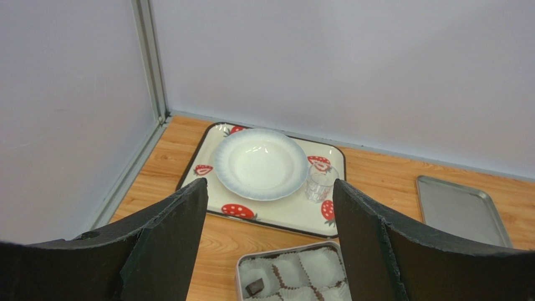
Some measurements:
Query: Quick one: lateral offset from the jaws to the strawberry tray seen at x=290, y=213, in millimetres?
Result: right 39
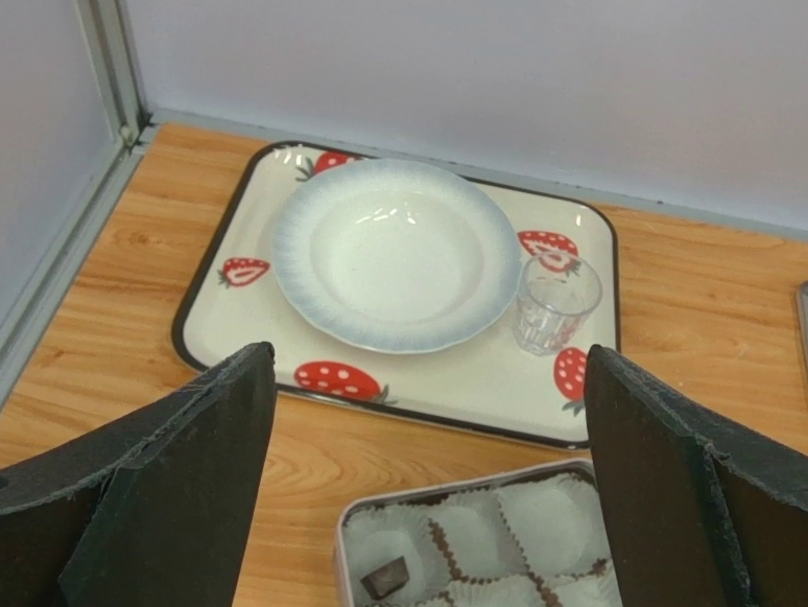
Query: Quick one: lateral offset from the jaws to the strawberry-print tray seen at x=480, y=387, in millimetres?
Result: right 37
